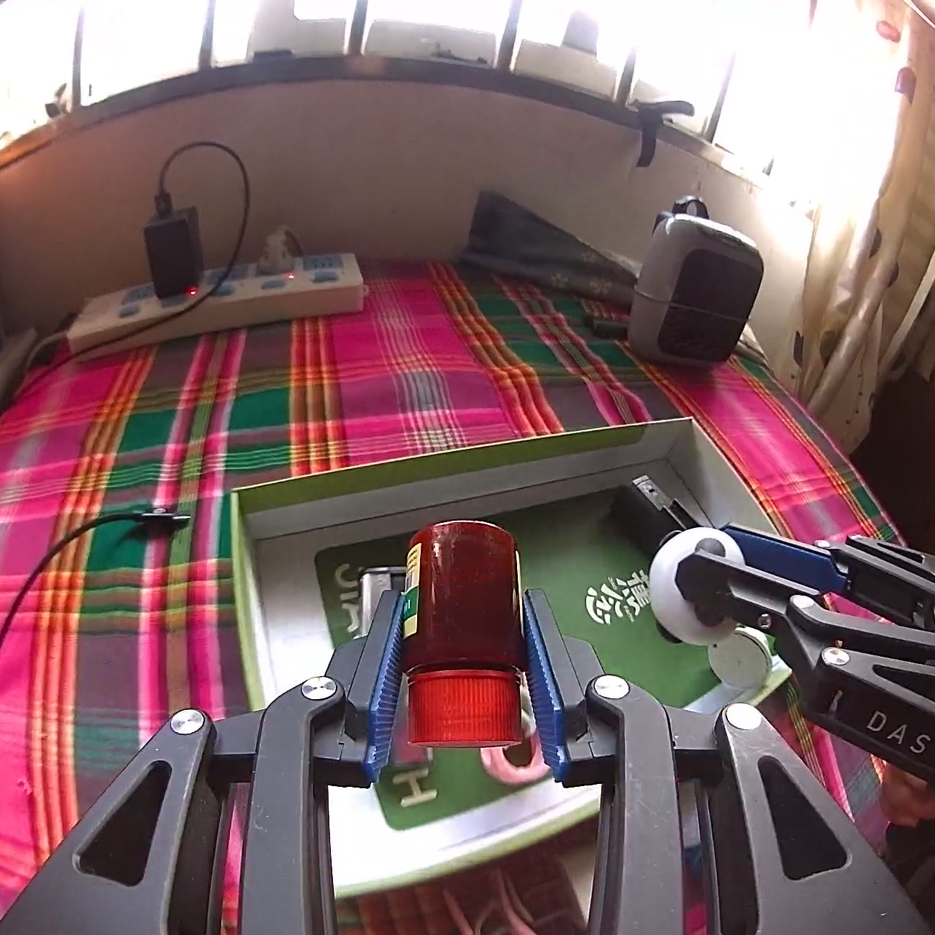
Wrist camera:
Question: Suppose a fan blew on the power strip from the side that faces the centre of the picture. Which way would it get pushed, right or left?
Answer: left

Question: To push the power strip out of the shot without it ever being centred, should the camera turn left or right?
Answer: right

